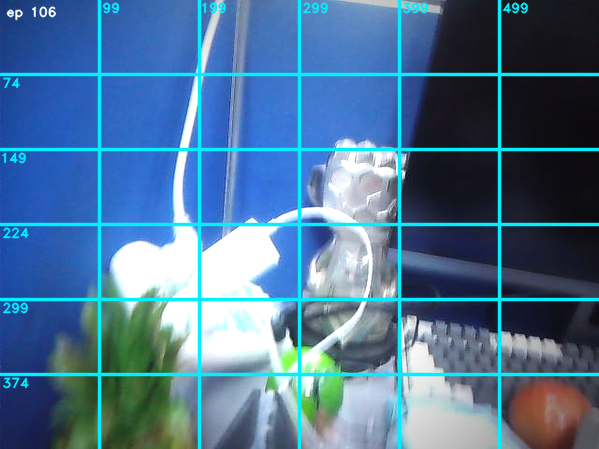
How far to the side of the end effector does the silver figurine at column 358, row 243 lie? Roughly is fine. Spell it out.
Sixty-six millimetres right
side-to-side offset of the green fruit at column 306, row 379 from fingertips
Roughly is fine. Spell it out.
Six millimetres right
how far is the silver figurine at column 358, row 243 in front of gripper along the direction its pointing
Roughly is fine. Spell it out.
Three hundred sixty-eight millimetres
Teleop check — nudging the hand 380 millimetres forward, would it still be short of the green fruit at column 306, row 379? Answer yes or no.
No
